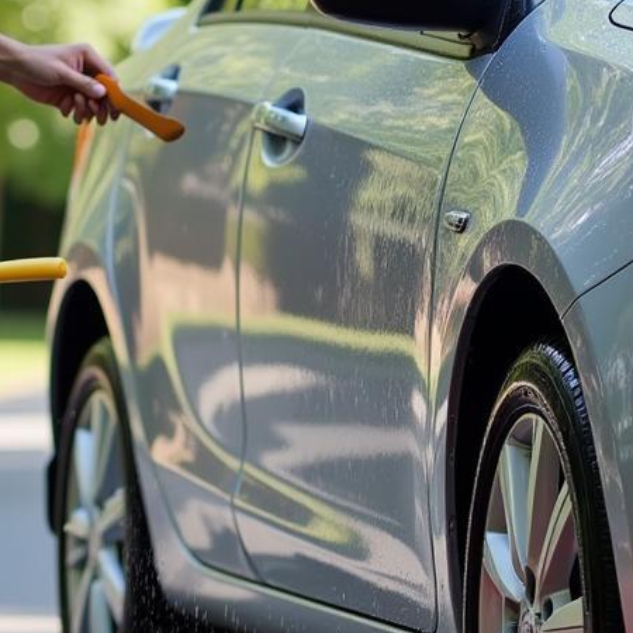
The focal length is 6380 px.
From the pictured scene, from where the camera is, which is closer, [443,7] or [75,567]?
[443,7]

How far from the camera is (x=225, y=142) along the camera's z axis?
11.0 metres

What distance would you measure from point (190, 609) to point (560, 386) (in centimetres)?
367

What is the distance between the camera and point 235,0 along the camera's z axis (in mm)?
12190

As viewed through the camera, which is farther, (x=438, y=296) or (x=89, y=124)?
(x=89, y=124)

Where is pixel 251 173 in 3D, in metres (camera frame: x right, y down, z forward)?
(-0.11, -0.24, 10.63)

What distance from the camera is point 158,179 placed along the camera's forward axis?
11.9 metres

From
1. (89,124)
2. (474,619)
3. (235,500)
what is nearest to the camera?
(474,619)

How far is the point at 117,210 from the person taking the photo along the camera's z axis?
12.4 metres

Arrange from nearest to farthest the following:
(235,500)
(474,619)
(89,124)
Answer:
(474,619) → (235,500) → (89,124)

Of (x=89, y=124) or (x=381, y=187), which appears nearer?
(x=381, y=187)

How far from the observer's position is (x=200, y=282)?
11.1 meters

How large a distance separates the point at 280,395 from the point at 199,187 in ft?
3.55

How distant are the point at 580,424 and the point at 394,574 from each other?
1.59 m

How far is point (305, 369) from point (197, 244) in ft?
3.97

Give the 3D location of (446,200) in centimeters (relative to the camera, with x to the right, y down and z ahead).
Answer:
(18, -16, 890)

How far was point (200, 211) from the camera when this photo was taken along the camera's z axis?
11177 mm

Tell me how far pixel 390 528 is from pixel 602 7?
1.20 meters

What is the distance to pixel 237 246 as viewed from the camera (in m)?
10.7

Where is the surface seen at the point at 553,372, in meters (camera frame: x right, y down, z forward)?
(0.30, 0.07, 8.03)

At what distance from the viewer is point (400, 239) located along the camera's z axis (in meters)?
9.25

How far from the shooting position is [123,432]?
12326 mm

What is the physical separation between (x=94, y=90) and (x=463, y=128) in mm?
2520
